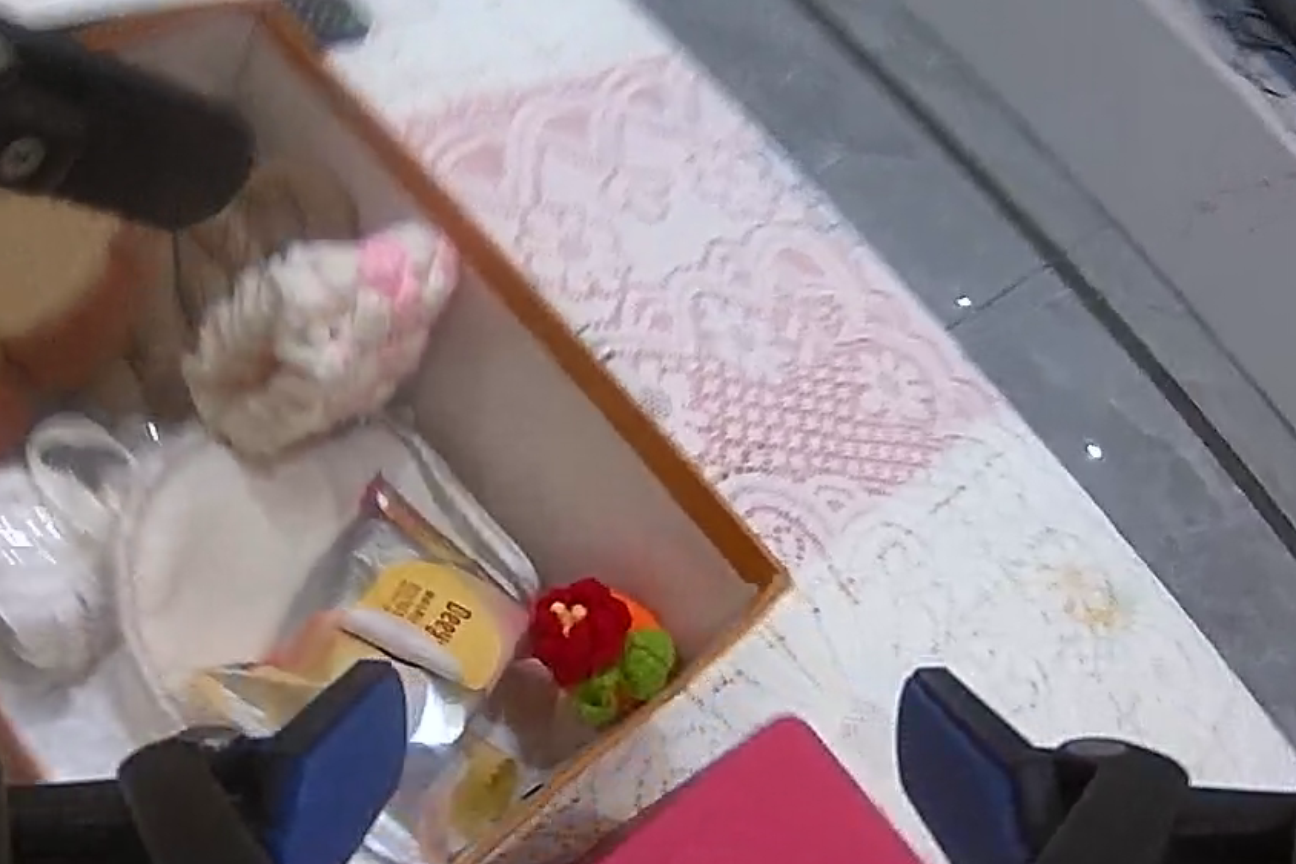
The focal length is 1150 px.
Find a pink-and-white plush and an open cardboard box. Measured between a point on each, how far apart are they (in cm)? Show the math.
Pink-and-white plush: at (321, 333), depth ≈ 33.6 cm
Open cardboard box: at (552, 339), depth ≈ 38.7 cm
Difference across the image ≈ 6.5 cm
Depth difference = 38.7 − 33.6 = 5.1 cm
Straight-line distance = √(difference across the image² + depth difference²) = √(6.5² + 5.1²) = 8.3 cm
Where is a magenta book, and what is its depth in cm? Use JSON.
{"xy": [751, 854], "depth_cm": 30.1}
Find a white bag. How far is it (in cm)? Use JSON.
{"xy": [62, 514], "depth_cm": 32.8}
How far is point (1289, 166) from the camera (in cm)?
149.6
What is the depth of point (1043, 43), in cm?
169.3
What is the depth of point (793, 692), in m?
0.485
